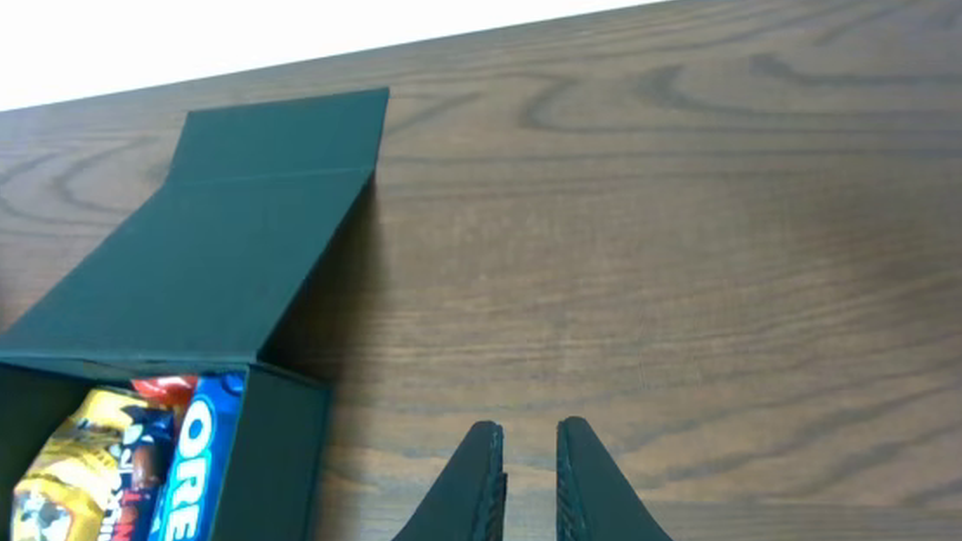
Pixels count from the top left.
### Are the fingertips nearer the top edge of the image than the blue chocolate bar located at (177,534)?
Yes.

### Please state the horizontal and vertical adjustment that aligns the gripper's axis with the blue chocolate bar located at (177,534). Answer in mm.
Shift 172 millimeters left and 170 millimeters down.

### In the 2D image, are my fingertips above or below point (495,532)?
The fingertips appear above point (495,532) in the 2D image.

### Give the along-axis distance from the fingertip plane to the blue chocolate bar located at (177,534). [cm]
12.1 centimeters along the approach axis.

